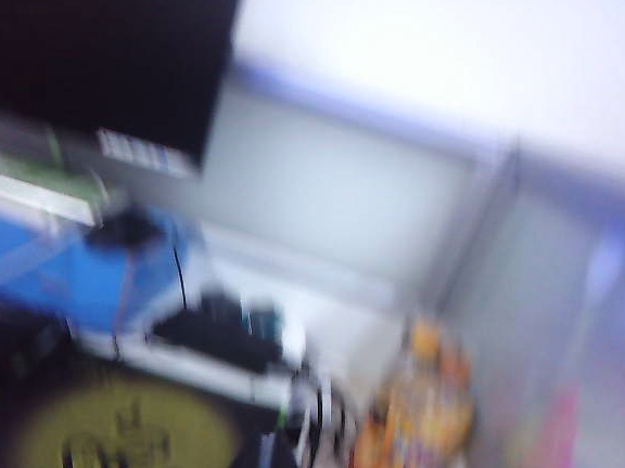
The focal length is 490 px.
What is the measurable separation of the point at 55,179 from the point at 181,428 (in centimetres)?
42.1

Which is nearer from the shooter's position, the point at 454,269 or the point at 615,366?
the point at 615,366

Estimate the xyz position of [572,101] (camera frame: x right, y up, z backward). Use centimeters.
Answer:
(35.8, 18.3, -68.4)

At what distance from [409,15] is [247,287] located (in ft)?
1.534

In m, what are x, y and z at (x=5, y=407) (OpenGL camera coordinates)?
(-0.288, -0.164, -0.465)

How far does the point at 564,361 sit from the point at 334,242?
0.413 meters

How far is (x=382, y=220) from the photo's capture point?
2.491ft

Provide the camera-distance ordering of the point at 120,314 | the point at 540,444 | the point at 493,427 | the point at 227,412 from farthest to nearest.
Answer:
the point at 120,314
the point at 227,412
the point at 493,427
the point at 540,444

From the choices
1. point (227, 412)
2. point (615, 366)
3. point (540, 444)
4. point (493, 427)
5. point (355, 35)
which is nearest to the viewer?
point (615, 366)

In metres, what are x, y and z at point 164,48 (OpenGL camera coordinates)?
(-0.183, 0.230, -0.615)

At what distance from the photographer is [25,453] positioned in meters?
0.426

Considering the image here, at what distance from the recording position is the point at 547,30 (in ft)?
2.185

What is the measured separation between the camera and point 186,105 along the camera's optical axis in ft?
2.078

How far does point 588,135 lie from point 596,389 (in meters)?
0.452

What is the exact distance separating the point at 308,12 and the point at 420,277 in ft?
1.398

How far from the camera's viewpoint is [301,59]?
2.334ft

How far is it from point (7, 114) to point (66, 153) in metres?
0.128

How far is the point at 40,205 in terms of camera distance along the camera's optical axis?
617 millimetres

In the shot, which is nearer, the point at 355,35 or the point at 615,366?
the point at 615,366

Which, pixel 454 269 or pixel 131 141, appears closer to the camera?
pixel 131 141

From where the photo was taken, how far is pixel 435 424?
48.9 cm

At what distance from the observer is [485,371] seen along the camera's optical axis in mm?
549

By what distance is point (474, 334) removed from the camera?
2.019 feet
